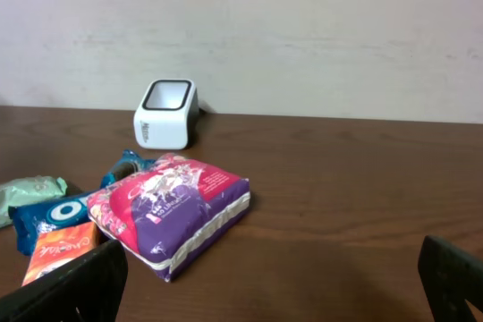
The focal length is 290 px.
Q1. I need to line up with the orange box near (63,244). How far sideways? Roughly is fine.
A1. 0.19m to the left.

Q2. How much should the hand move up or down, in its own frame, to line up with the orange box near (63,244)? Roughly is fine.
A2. 0.11m down.

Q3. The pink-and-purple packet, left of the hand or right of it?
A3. Left.

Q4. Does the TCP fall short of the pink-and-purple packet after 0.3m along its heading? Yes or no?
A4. No.

